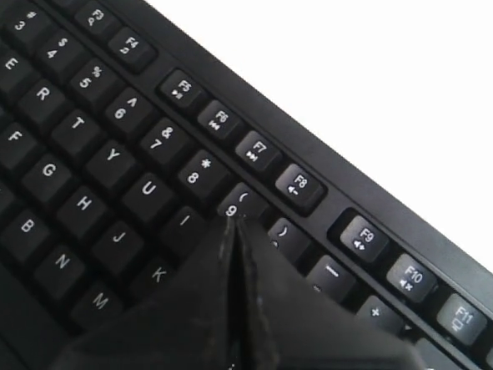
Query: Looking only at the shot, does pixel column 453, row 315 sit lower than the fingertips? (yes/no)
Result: yes
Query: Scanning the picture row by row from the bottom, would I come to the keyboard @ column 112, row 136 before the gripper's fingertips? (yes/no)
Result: no
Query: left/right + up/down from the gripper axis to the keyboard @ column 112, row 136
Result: 4.6 centimetres left / 2.4 centimetres up
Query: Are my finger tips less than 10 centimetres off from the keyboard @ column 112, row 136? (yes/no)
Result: yes
